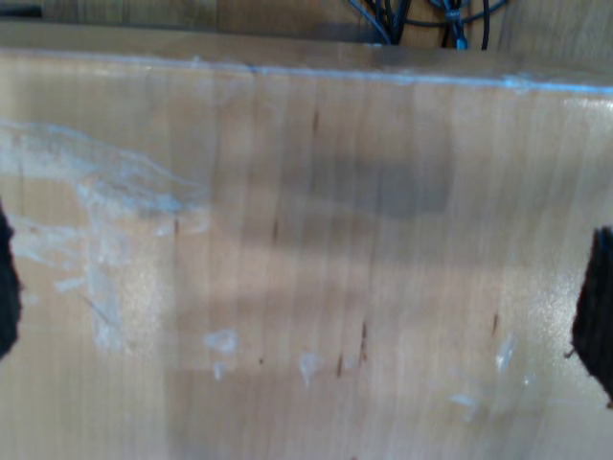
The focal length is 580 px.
What is the distance between the camera and the spot at (365, 164)?
=> roughly 99 mm
How far off is the spot at (24, 260) from whoever took this picture?
=> roughly 108 mm
Work out how far the spot at (296, 431) is from the camera's viewpoint.
=> roughly 119 mm
Is the gap between the camera and the spot at (446, 146) smaller than 200 mm? Answer yes or no.
=> yes
From where this photo was taken, how far away is the spot at (440, 259)?
=> roughly 104 mm
